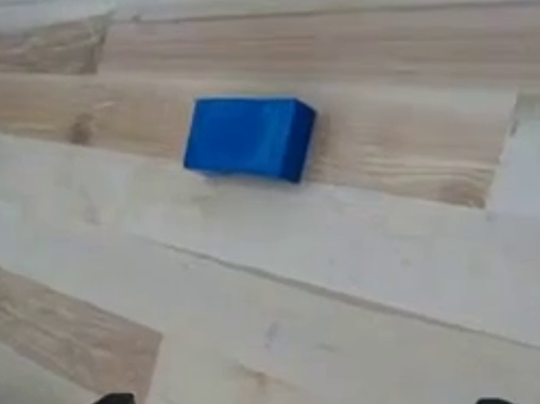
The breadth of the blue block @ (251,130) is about 3.5 centimetres.
